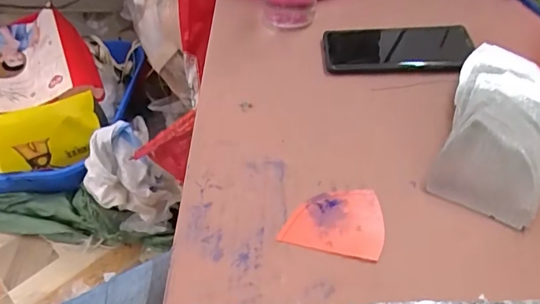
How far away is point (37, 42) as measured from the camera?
1268 mm

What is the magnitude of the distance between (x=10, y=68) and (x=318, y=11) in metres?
1.08

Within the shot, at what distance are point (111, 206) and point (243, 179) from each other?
2.342 feet

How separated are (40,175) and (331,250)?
36.95 inches

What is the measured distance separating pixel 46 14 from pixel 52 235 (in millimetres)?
606

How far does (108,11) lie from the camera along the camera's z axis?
1.59 meters

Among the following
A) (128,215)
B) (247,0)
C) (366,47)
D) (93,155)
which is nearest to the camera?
(366,47)

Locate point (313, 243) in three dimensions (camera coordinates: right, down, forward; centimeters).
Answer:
(3.4, 7.2, 36.7)

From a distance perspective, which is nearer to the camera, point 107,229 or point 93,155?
point 93,155

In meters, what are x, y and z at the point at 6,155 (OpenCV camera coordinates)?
(-0.600, 0.008, 1.026)

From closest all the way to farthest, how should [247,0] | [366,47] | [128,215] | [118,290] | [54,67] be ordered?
[118,290] < [366,47] < [247,0] < [128,215] < [54,67]

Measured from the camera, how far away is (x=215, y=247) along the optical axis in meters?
0.37

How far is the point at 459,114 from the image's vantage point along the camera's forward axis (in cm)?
41.6

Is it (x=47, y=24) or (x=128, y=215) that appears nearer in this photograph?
(x=128, y=215)

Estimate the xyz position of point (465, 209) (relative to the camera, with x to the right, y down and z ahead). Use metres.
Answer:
(0.161, 0.048, 0.386)

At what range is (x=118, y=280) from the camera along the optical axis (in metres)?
0.45

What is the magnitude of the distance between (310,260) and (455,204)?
13.3cm

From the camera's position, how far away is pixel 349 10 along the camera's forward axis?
1.940 feet

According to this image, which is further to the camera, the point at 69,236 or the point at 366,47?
the point at 69,236

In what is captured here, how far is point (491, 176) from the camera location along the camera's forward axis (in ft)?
1.22

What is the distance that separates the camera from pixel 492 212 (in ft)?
1.24

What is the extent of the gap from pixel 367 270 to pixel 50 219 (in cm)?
103.4

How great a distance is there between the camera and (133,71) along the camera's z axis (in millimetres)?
1395
